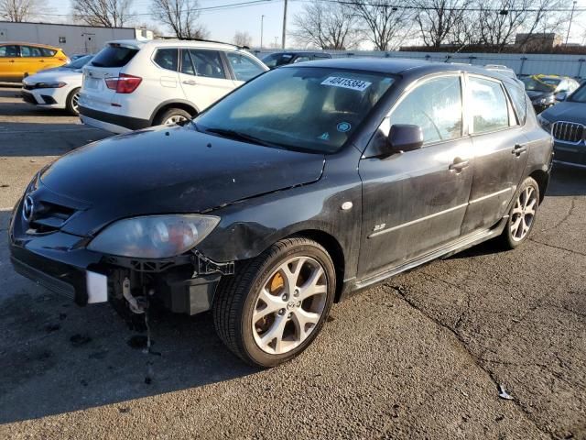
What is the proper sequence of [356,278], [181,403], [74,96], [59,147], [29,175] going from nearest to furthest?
[181,403], [356,278], [29,175], [59,147], [74,96]

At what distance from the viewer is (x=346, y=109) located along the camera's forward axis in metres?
3.36

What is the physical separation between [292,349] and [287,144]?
125 cm

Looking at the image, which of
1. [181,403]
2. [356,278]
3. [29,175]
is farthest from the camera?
[29,175]

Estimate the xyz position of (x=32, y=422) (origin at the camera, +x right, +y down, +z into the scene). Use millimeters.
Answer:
(-1210, 938, 2350)

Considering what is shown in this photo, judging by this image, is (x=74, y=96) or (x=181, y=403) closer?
(x=181, y=403)

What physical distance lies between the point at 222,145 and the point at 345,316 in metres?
1.42

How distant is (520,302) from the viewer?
3877mm

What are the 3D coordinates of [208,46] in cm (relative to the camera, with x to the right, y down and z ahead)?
(-140, -286, 834)

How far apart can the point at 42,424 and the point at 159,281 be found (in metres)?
0.83

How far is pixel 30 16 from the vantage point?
77062 mm

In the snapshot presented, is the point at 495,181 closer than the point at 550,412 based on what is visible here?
No

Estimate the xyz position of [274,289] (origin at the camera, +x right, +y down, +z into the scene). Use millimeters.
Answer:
(-104, 383, 2801)

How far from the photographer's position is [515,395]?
2.76 metres

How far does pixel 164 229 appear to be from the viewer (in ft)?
7.92

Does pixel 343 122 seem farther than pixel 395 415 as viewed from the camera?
Yes

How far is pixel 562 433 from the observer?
8.22ft

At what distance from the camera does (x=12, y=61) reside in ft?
58.0

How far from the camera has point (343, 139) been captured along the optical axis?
10.3ft

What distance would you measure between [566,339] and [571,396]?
2.25ft

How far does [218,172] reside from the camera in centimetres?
270

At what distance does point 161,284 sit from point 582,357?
2.61 metres

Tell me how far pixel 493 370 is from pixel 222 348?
160 cm
